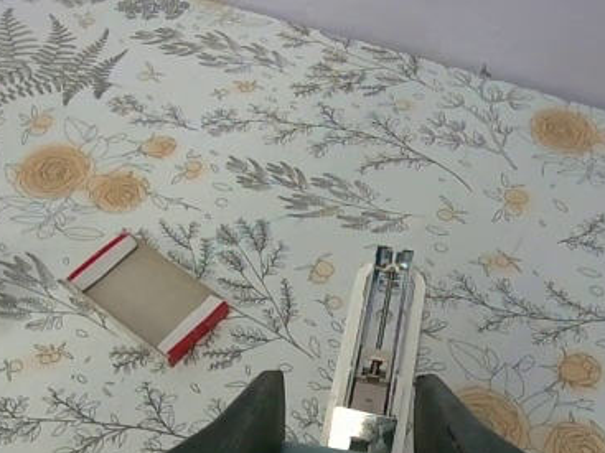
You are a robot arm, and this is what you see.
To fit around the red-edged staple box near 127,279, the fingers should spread four centimetres.
